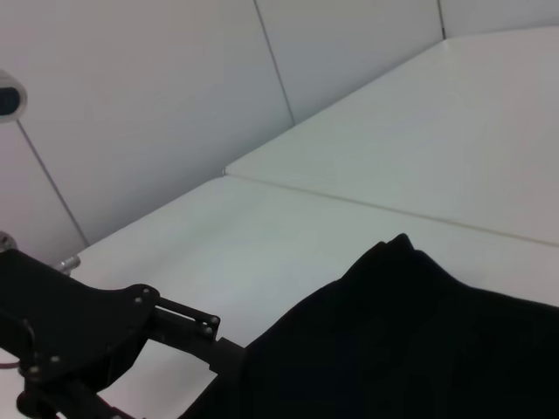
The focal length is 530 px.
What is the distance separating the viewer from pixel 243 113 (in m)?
0.869

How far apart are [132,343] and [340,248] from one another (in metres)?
0.257

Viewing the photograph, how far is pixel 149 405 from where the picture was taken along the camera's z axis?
39.1 centimetres

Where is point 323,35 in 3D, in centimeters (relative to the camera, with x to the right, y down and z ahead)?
(6.7, -30.4, 91.4)

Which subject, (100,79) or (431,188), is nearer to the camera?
(431,188)

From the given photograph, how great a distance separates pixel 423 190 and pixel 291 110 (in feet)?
1.374

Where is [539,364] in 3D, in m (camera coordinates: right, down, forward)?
(0.147, 0.088, 0.308)

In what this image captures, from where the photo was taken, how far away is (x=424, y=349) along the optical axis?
33.7 cm

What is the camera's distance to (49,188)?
739 millimetres

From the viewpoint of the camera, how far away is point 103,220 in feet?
2.592

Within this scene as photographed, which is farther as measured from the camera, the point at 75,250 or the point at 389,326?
the point at 75,250

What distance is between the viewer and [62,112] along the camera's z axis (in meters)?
0.723

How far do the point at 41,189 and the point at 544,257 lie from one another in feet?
2.064

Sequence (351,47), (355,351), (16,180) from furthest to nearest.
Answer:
(351,47), (16,180), (355,351)

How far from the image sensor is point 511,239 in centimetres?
43.1

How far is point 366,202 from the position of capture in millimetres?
567

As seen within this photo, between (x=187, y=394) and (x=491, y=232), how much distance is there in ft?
0.910

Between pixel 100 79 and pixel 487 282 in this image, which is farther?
pixel 100 79

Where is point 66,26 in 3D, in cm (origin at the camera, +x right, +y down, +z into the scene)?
(-28.4, -24.3, 69.9)

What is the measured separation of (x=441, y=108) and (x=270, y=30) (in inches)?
12.03

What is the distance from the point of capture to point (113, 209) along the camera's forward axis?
794 millimetres

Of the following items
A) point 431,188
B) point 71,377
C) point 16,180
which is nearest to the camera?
point 71,377

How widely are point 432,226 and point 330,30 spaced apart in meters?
0.547
